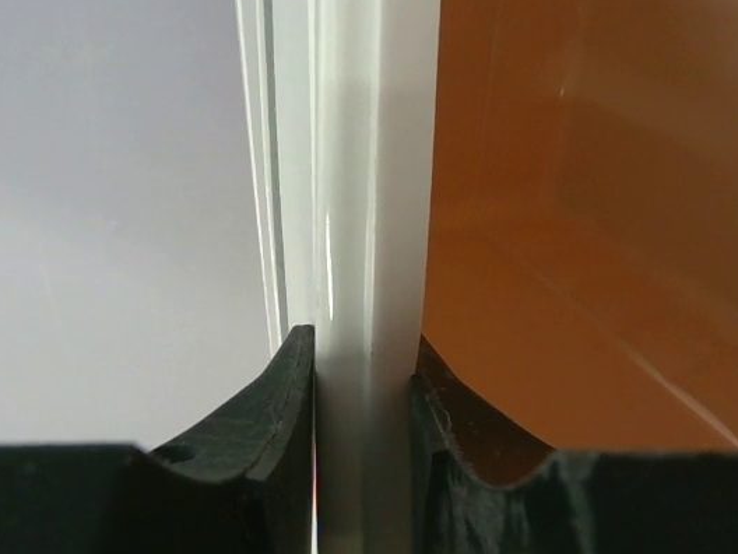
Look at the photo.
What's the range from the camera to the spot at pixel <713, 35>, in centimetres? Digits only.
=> 23.6
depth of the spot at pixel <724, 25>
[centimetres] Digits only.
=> 23.1
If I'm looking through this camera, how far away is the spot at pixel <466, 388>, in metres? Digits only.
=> 0.102
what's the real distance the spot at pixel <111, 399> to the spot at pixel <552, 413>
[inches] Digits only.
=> 15.0
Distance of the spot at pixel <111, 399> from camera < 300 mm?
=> no
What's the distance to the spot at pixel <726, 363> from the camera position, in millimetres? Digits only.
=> 246
